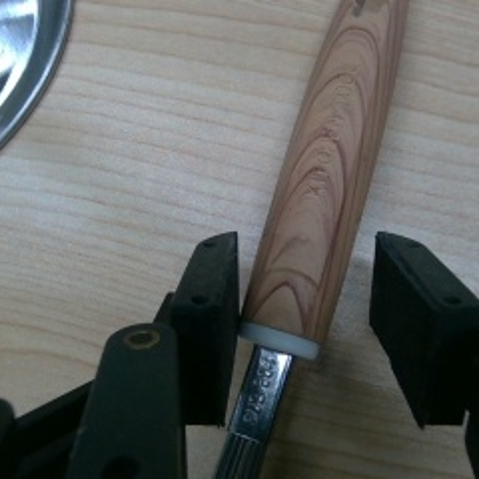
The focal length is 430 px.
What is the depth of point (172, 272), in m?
0.122
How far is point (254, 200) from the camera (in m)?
0.124
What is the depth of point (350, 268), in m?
0.119
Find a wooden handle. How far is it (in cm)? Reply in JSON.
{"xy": [334, 144], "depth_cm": 10.9}
